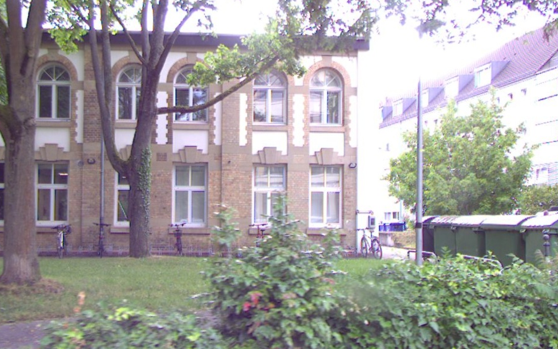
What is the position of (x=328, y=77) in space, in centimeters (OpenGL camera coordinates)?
(179, 355, -2371)

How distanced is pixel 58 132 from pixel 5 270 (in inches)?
532

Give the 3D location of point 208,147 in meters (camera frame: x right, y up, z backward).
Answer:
(-2.61, 0.93, -22.11)

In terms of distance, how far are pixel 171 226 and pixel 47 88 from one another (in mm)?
6609

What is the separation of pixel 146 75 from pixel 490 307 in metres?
12.8

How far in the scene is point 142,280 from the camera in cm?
1047

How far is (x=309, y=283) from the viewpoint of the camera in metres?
3.77

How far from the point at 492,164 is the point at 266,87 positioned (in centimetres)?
1840

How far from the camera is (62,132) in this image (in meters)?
21.2

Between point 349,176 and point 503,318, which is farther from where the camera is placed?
point 349,176

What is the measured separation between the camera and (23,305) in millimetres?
7031

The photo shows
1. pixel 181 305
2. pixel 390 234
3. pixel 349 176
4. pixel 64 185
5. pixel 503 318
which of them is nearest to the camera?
pixel 503 318

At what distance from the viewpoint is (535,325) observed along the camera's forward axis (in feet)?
17.5

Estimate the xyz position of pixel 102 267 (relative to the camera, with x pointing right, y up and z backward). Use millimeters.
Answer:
(-3575, -1811, -11936)

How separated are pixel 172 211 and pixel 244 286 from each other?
18.6 m

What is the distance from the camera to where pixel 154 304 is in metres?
7.64

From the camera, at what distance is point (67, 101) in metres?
21.3

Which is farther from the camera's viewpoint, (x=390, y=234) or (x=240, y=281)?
(x=390, y=234)

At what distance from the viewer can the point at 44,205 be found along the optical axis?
83.2 ft

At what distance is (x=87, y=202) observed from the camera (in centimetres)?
2109

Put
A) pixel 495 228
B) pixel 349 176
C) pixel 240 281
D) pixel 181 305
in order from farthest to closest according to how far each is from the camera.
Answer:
pixel 349 176
pixel 495 228
pixel 181 305
pixel 240 281

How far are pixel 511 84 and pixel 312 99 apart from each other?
31.6m

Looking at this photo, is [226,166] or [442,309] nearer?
[442,309]
